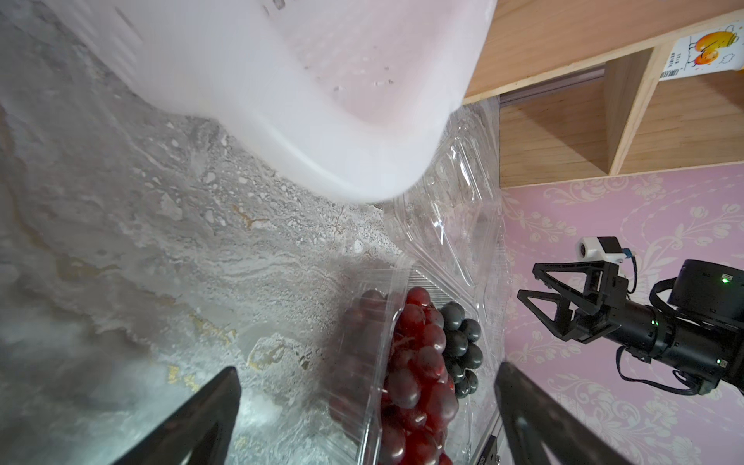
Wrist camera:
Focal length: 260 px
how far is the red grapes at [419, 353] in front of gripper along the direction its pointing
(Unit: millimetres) That'd be 41 mm.
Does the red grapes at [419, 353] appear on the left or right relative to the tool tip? It's right for the red grapes at [419, 353].
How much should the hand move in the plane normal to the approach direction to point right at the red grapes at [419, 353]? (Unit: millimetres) Shift 29 mm to the right and 39 mm down.
